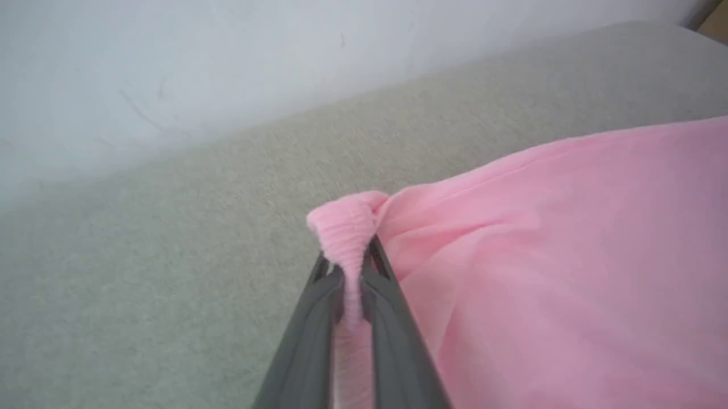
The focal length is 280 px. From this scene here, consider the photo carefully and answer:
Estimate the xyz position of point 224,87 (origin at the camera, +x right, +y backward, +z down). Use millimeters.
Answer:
(-173, -354, -140)

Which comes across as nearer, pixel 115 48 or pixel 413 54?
pixel 115 48

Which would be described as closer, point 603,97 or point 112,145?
point 603,97

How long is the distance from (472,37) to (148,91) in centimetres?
47.6

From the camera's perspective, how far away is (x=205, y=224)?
202 millimetres

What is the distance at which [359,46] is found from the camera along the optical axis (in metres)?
0.39

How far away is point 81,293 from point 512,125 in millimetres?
354

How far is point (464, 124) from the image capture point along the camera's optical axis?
0.26 m

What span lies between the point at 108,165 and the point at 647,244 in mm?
552

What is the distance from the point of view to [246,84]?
1.190ft

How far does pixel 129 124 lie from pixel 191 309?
297 millimetres

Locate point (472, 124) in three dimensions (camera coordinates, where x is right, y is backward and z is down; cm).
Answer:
(10.3, -26.3, -6.9)

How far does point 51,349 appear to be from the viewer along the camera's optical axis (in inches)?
5.99

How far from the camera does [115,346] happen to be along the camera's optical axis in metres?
0.15

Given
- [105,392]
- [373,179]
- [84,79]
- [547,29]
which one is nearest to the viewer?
[105,392]

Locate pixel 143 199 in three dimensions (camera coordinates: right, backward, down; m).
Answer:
(-0.177, -0.226, 0.001)

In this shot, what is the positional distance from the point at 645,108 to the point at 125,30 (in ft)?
1.74

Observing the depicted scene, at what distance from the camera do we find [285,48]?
1.148 ft

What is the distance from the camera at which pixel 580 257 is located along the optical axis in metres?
0.17

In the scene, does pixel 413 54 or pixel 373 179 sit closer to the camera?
pixel 373 179

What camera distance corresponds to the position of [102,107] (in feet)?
1.01

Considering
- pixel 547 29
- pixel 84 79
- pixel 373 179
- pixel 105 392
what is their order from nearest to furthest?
pixel 105 392, pixel 373 179, pixel 84 79, pixel 547 29

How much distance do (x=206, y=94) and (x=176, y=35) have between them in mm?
73
